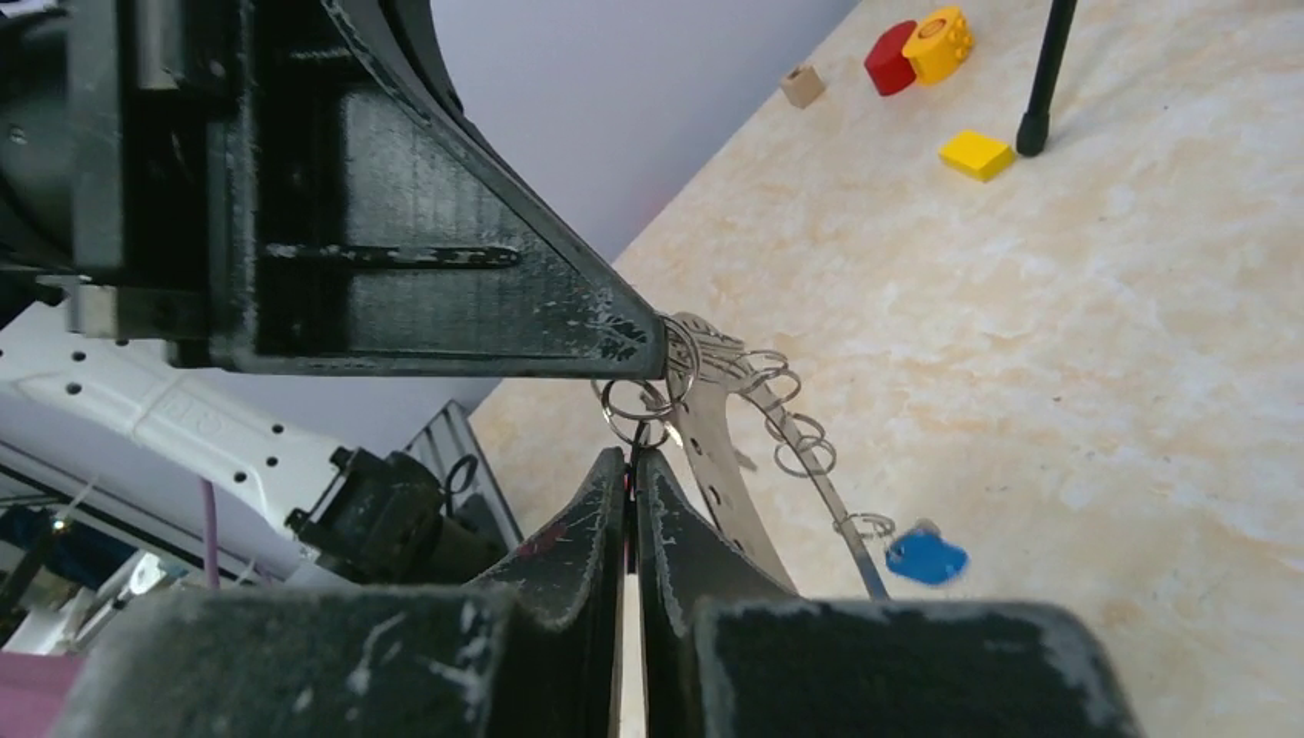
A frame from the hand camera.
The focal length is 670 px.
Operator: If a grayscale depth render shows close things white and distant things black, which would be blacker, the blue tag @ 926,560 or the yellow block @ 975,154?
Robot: The yellow block
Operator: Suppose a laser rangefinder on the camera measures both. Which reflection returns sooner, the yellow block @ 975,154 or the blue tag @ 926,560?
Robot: The blue tag
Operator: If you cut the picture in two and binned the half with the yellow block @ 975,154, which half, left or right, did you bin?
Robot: Right
